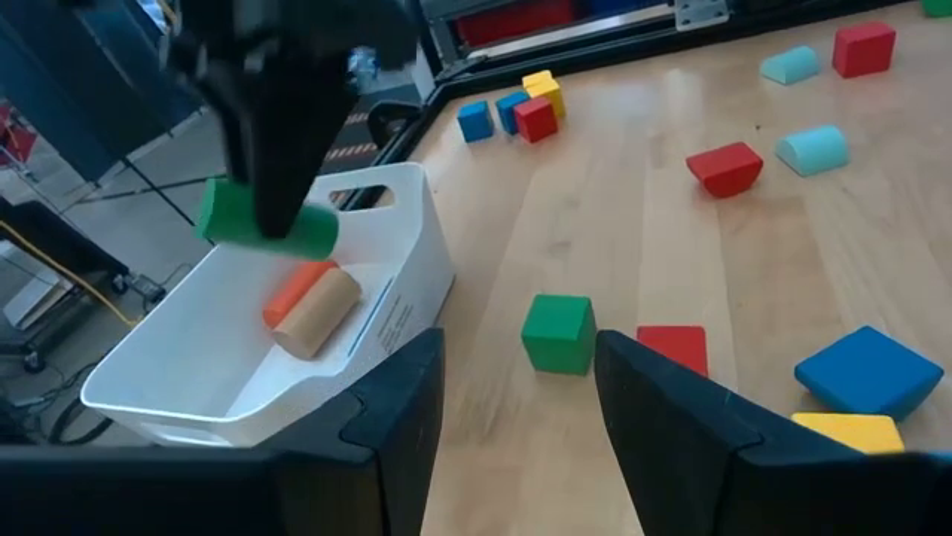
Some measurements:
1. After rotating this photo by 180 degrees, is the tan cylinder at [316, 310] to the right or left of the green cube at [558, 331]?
Right
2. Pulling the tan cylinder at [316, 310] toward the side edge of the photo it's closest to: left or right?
Left
